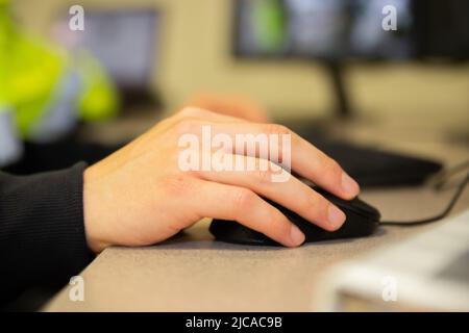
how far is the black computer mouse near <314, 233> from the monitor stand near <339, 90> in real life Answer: ~90 cm
